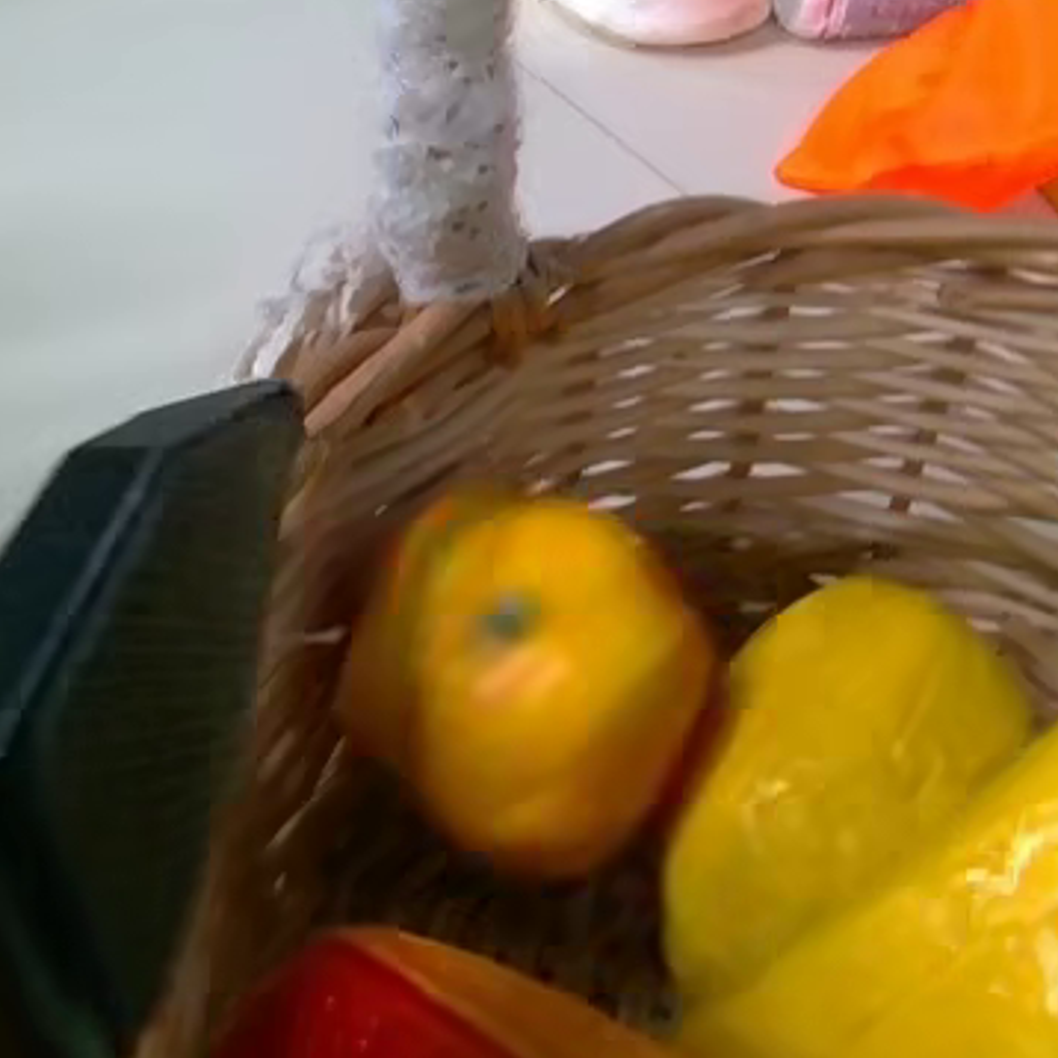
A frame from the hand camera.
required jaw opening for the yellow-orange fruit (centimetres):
5.1
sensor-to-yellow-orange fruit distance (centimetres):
15.5
